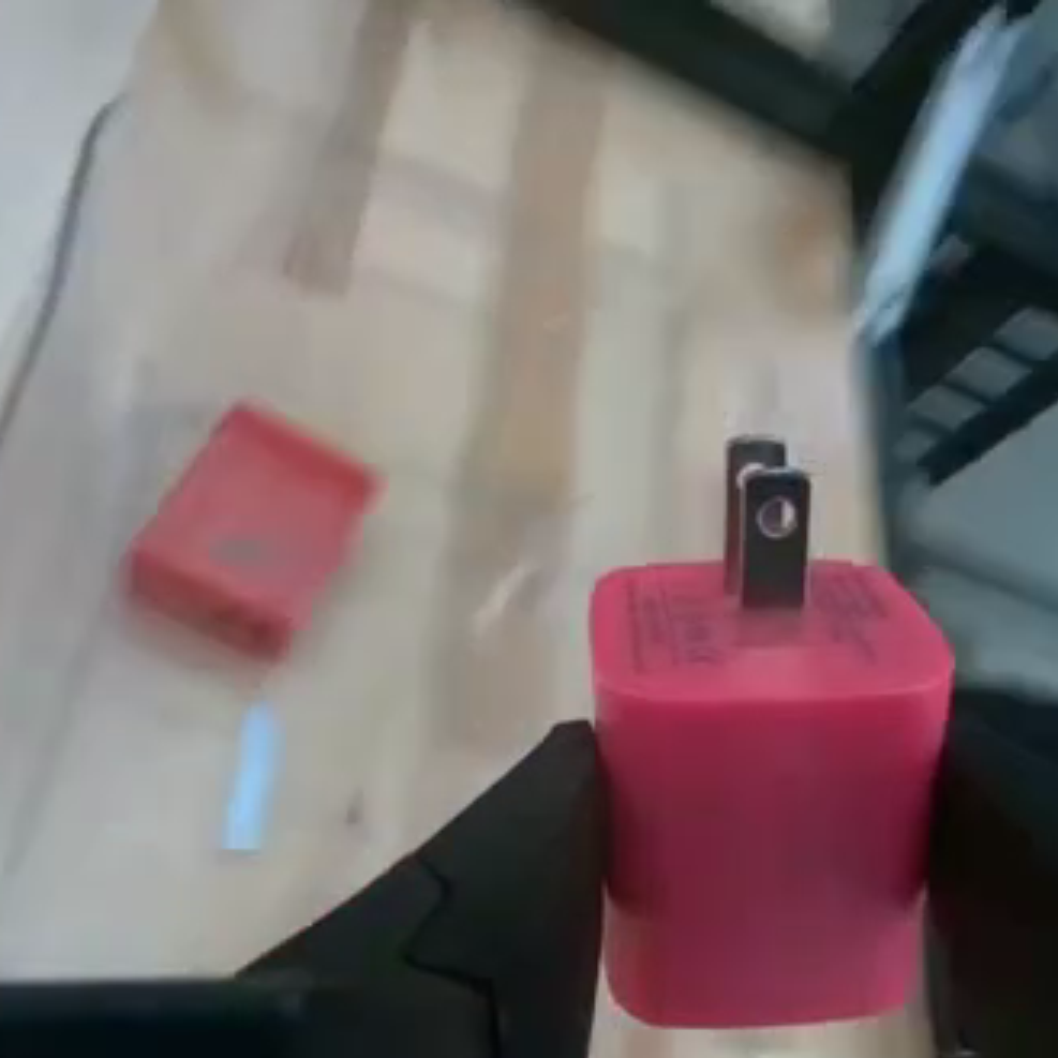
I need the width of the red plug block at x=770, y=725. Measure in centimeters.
Approx. 3.2 centimeters.
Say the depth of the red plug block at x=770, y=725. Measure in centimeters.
Approx. 9.4 centimeters.
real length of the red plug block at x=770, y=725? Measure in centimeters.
Approx. 5.9 centimeters.
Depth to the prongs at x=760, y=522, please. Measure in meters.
Approx. 0.103 meters.
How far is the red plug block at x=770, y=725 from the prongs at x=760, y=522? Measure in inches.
Approx. 0.8 inches.
